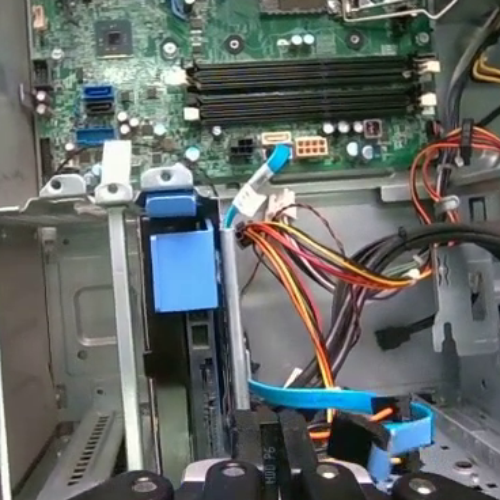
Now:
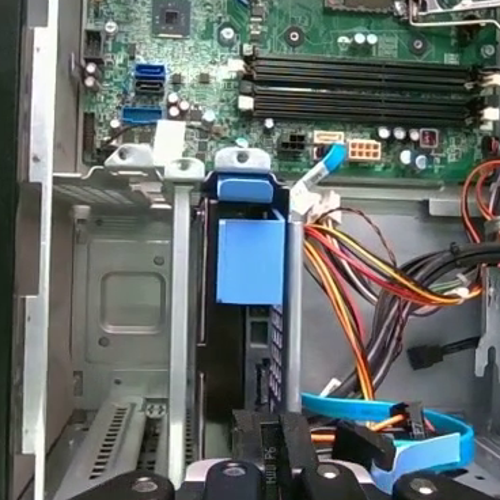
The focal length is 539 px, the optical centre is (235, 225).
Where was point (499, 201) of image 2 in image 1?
[445, 182]
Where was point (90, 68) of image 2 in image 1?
[40, 96]
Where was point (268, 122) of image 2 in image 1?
[216, 130]
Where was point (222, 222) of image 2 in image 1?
[152, 237]
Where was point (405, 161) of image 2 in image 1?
[352, 152]
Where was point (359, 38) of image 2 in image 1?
[296, 40]
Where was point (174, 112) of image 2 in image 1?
[125, 129]
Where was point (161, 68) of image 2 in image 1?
[108, 89]
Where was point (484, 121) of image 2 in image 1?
[424, 107]
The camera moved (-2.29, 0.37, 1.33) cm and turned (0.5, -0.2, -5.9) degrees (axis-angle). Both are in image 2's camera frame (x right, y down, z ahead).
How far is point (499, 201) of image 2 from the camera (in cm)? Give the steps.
Same point in image 1: (445, 182)
Lens distortion: small
Corrected for the turn = (445, 182) rotated by (-0.5, 0.2, 5.9) degrees = (450, 209)
Shift in x = 450 - 499 = -49 px
Pixels from centre = 450 - 235 = 215 px
Depth = (focal length * move right - pixels from centre * move ahead) / shift = (539 * (-2.29) - 215 * 1.33) / (-49) = (-1234.31 - 285.95) / (-49) = -1520.26 / (-49) = 31.0 cm
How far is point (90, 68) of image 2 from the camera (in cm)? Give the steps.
Same point in image 1: (40, 96)
Lens distortion: small
Corrected for the turn = (40, 96) rotated by (-0.5, 0.2, 5.9) degrees = (57, 82)
Shift in x = 57 - 90 = -33 px
Pixels from centre = 57 - 235 = -178 px
Depth = (focal length * move right - pixels from centre * move ahead) / shift = (539 * (-2.29) - (-178) * 1.33) / (-33) = (-1234.31 - (-236.74)) / (-33) = -997.57 / (-33) = 30.2 cm
